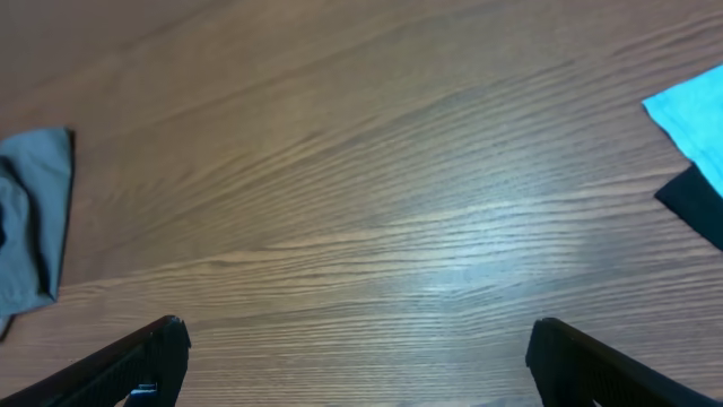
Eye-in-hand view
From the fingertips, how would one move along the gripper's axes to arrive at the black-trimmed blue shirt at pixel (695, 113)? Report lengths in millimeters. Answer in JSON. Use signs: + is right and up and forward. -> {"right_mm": 271, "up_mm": 14, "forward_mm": 227}
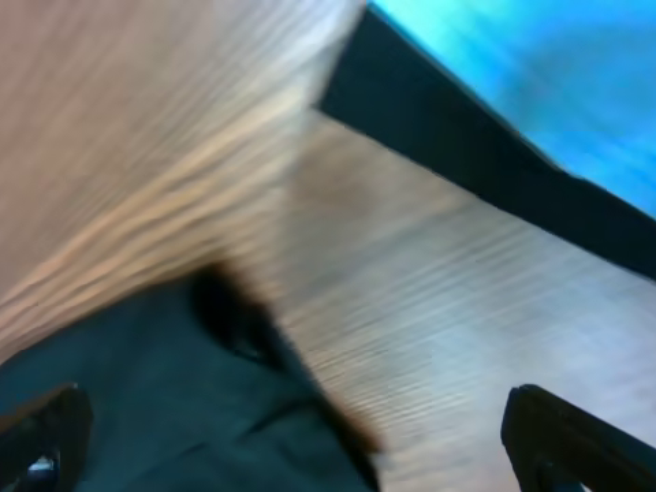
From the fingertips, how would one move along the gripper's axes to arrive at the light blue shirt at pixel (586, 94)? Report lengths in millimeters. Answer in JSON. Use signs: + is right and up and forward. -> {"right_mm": 80, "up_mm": 58, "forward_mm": 56}
